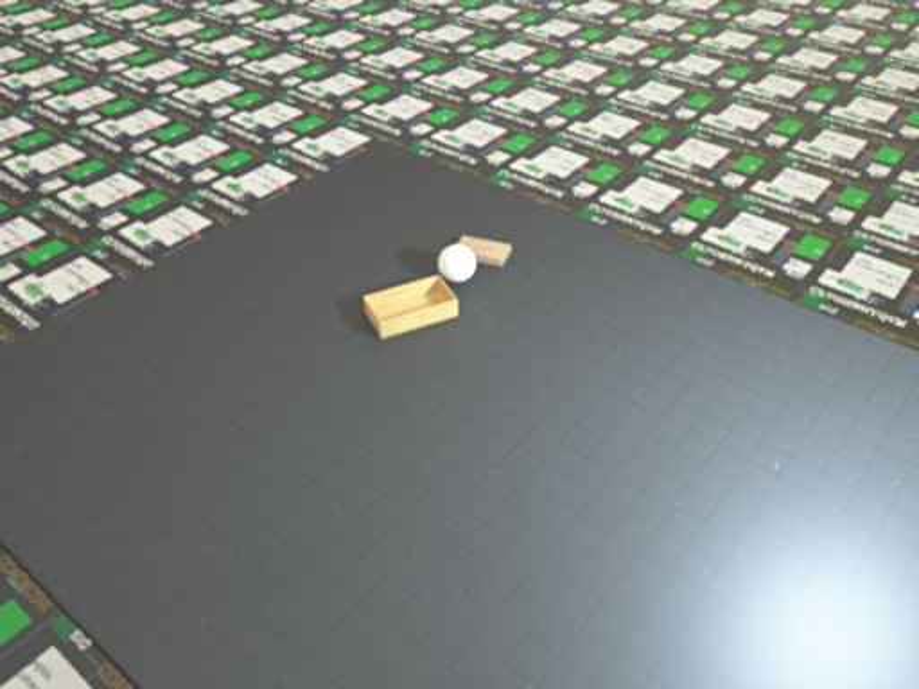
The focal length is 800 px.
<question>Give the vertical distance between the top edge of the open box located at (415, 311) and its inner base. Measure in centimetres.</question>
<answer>2.5 cm</answer>
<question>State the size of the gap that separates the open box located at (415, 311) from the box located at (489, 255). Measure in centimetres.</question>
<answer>8.4 cm</answer>
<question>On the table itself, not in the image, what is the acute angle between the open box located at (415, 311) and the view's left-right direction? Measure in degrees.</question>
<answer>25 deg</answer>
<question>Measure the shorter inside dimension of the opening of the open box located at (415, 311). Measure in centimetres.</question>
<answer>5.8 cm</answer>
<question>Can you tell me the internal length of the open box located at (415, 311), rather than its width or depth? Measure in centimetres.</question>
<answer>10.7 cm</answer>
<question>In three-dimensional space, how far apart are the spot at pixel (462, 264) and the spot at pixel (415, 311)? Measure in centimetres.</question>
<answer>9.3 cm</answer>
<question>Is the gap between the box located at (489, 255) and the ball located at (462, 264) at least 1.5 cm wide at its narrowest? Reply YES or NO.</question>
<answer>YES</answer>
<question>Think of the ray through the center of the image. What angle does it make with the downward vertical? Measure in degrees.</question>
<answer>49 deg</answer>
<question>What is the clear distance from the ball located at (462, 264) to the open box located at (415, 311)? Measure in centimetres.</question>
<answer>1.2 cm</answer>
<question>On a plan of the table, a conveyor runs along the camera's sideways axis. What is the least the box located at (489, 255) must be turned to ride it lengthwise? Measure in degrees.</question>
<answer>21 deg</answer>
